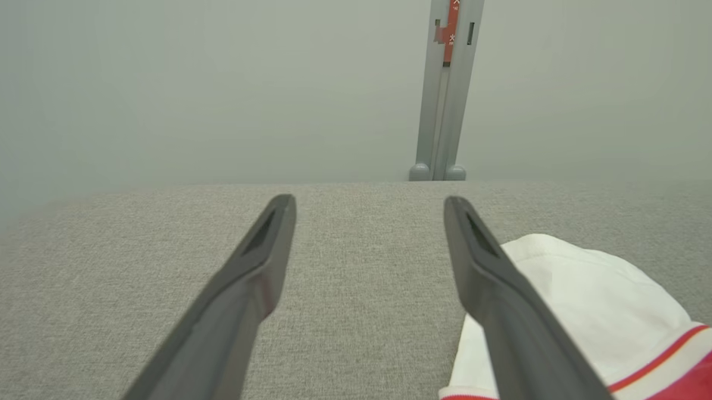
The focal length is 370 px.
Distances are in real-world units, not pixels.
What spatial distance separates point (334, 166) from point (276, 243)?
631 millimetres

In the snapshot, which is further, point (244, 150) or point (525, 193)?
point (244, 150)

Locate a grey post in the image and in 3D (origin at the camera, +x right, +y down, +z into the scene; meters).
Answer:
(463, 69), at (0.186, -0.225, 0.619)

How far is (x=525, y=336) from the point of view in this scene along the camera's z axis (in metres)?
0.066

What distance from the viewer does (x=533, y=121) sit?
2.207 feet

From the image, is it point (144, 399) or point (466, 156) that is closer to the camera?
point (144, 399)

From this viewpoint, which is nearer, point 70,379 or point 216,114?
point 70,379

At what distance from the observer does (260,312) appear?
3.09 inches

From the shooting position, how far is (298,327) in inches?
8.94

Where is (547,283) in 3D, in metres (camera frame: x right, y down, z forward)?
(0.113, 0.049, 0.216)

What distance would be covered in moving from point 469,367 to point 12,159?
33.44 inches

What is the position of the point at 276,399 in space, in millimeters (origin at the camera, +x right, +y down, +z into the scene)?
(-40, 102, 190)

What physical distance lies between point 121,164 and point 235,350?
744mm

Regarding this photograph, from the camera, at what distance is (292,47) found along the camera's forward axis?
1.943 ft

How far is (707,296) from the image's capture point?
24.8 centimetres

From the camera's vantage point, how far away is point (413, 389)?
0.194 metres

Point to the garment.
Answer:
(707, 396)

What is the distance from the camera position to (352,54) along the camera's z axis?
1.982ft

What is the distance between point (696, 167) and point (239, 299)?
3.281ft
